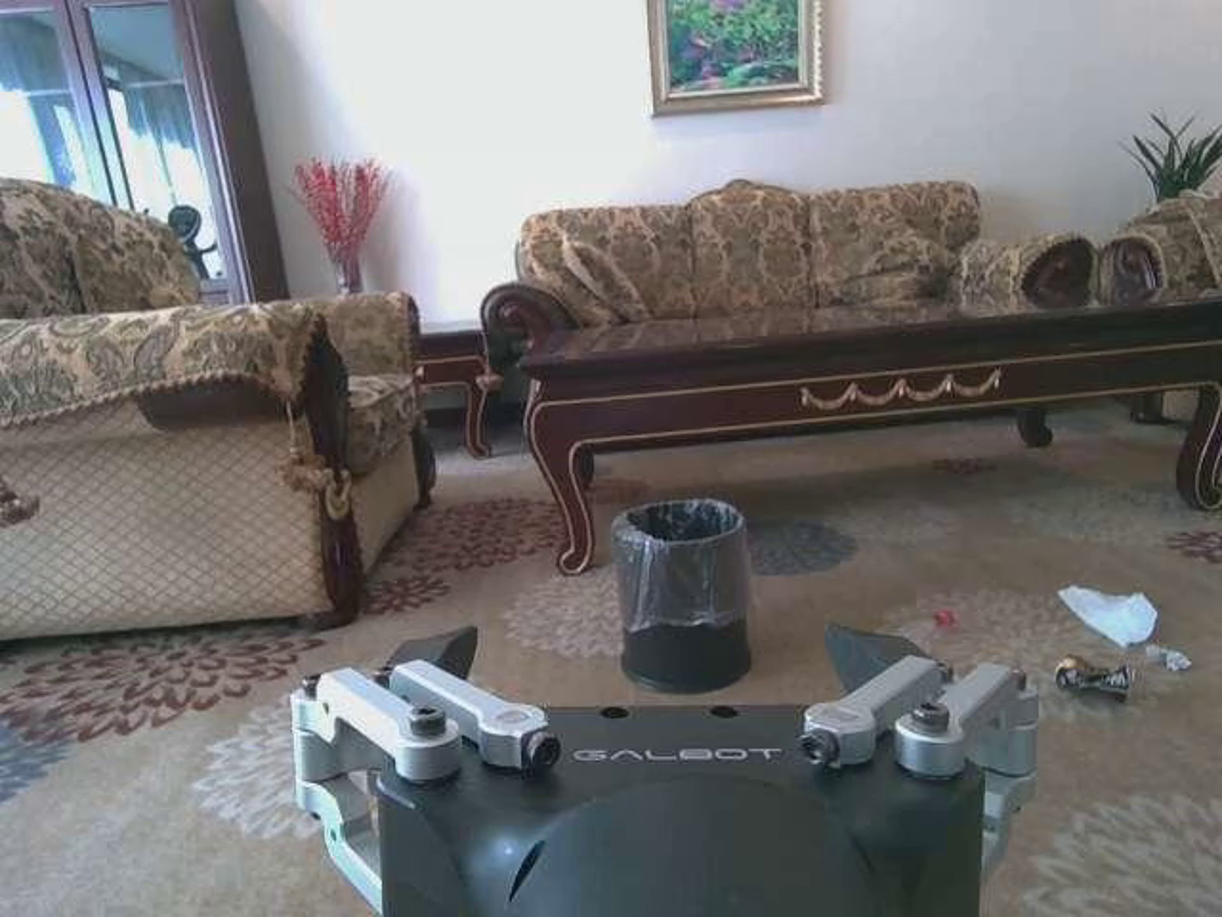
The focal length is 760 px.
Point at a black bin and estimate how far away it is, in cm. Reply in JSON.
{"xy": [680, 553], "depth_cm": 114.7}
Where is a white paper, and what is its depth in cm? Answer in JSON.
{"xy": [1127, 619], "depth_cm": 126.4}
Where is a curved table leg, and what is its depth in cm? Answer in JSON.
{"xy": [1041, 440], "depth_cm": 245.6}
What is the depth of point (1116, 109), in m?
3.483
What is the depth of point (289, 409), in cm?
133.9
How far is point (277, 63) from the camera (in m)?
3.315
